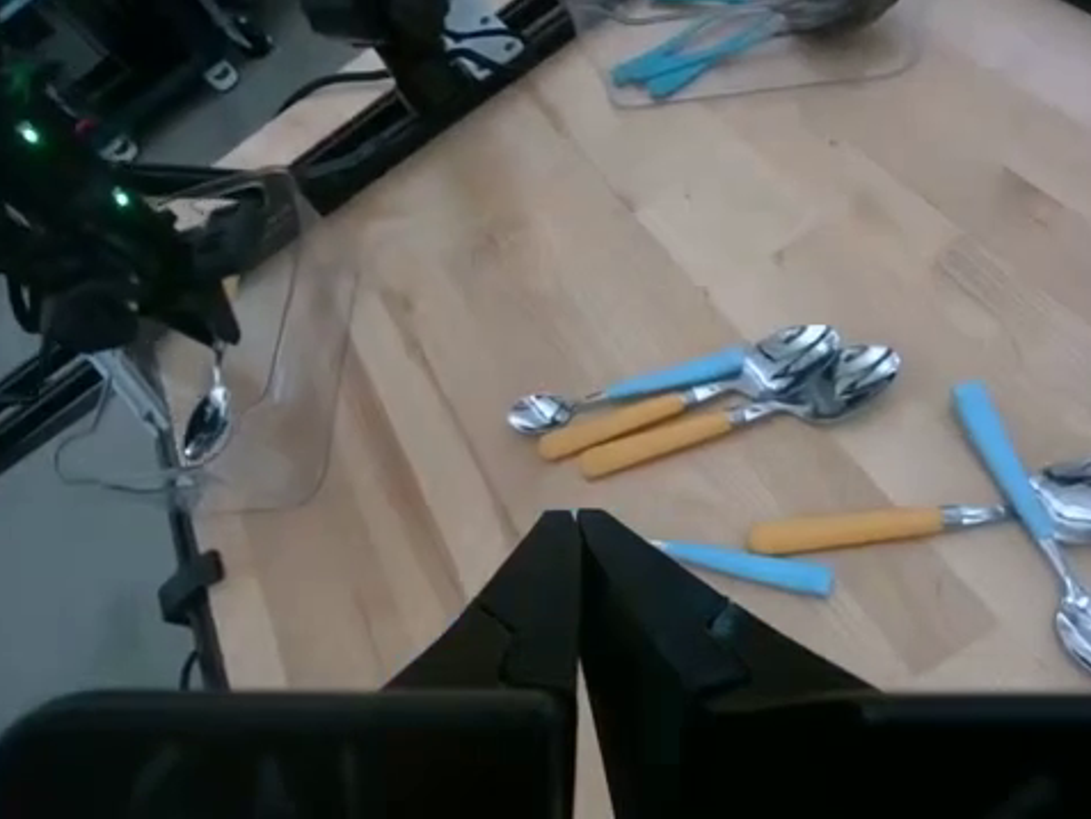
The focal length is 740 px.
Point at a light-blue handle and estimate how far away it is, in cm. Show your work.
Position in the image: (977, 410)
Edges: (963, 385), (1039, 538)
Apparent size = sqrt((1039 - 963)^2 + (538 - 385)^2) = 171 px
Actual size: about 8.6 cm
Distance from the camera = focal length * actual size / apparent size = 740 * 8.6 / 171 = 37.2 cm
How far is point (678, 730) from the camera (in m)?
0.062
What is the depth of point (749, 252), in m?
0.493
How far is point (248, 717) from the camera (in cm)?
3.4
